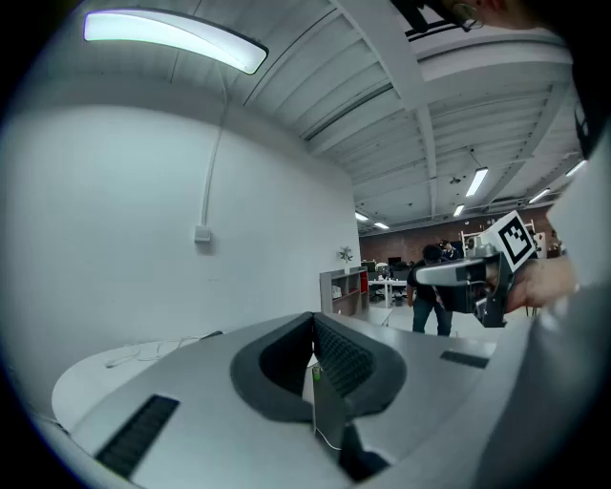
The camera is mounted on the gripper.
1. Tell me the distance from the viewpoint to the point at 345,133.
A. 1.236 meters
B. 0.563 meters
A
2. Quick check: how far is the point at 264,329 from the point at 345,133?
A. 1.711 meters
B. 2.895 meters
A
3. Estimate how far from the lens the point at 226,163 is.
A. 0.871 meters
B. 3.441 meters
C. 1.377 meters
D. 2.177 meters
A
